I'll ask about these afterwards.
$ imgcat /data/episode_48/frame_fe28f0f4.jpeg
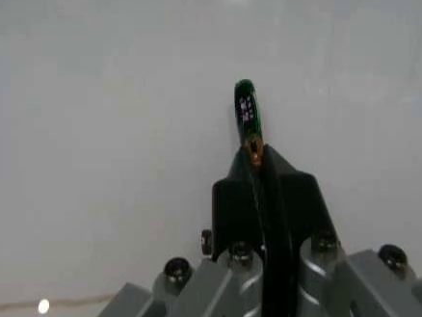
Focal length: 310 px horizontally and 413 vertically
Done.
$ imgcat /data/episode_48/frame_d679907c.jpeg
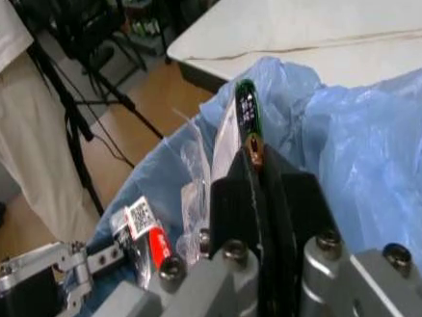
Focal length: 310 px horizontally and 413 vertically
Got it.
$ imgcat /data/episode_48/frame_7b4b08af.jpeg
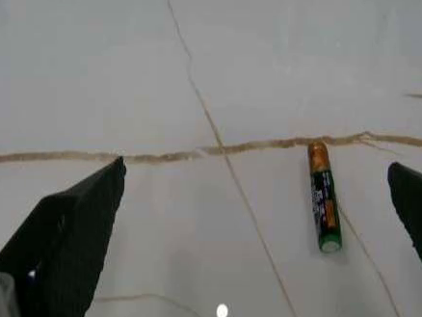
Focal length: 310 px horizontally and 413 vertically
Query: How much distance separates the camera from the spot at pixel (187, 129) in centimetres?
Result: 18.9
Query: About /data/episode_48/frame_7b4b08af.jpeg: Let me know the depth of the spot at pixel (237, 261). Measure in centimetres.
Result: 14.4
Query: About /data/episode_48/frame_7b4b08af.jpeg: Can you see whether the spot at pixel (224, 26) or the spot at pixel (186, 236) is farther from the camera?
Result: spot at pixel (224, 26)
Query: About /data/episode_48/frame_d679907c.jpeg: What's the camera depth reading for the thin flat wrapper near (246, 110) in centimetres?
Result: 15.0
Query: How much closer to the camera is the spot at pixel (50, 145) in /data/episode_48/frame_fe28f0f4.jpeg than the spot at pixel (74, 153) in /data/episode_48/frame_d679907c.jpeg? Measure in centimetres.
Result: 99.1
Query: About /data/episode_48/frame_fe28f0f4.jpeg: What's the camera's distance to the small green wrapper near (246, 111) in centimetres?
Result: 14.6
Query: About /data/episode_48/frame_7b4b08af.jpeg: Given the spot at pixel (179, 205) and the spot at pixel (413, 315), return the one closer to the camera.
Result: spot at pixel (413, 315)
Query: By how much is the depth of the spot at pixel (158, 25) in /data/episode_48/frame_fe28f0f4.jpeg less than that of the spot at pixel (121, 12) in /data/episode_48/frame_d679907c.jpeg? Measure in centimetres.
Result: 270.4
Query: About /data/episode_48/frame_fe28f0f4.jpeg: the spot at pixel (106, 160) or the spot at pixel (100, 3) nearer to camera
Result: spot at pixel (106, 160)
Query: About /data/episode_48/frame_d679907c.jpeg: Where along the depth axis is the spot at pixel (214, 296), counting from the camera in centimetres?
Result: 7.0
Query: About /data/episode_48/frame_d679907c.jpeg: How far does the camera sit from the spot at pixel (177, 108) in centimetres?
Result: 220.2
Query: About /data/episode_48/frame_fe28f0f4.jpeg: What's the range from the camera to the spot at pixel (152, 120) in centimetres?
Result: 16.1
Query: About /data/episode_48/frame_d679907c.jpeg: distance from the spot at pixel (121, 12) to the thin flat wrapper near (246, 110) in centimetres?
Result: 305.5
